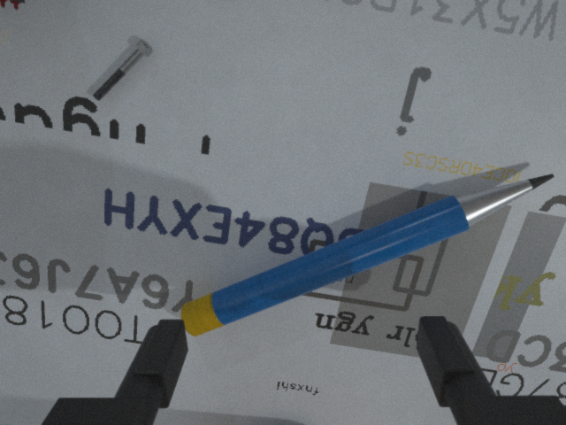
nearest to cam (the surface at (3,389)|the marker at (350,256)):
the marker at (350,256)
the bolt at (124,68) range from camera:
0.140 m
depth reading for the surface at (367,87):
0.144 m
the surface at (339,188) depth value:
0.157 m
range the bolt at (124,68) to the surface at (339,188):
0.087 m
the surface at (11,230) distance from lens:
0.167 m
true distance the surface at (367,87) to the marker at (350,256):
0.061 m
